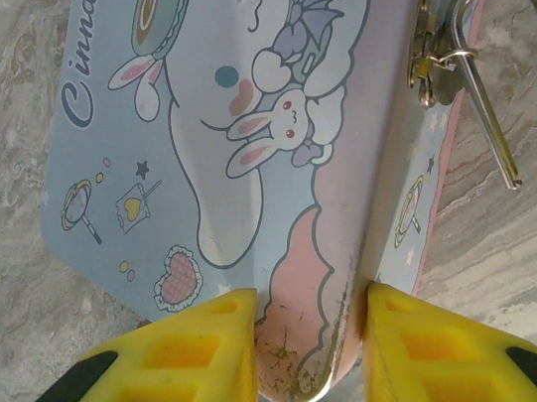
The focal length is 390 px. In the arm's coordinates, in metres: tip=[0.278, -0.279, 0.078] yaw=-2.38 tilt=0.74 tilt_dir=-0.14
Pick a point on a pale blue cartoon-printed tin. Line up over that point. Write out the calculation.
Pale blue cartoon-printed tin: at (229, 124)
Where the gripper would land: (304, 308)
Error right in the picture ~ -0.017 m
Error up in the picture ~ 0.045 m
Picture right, in the arm's axes = (cos(yaw), sin(yaw)) = (cos(-2.38), sin(-2.38)) = (-0.724, -0.690)
Picture up, in the arm's axes = (-sin(yaw), cos(yaw)) = (0.690, -0.724)
Move = error right * picture right + error up * picture up = -0.017 * (-0.724, -0.690) + 0.045 * (0.690, -0.724) = (0.043, -0.021) m
Goal = tip + move = (0.278, -0.279) + (0.043, -0.021) = (0.321, -0.300) m
Distance to move = sqrt(0.043**2 + (-0.021)**2) = 0.048 m
Lined up before moving (within 0.02 m)? 0.048 >= 0.02, so no
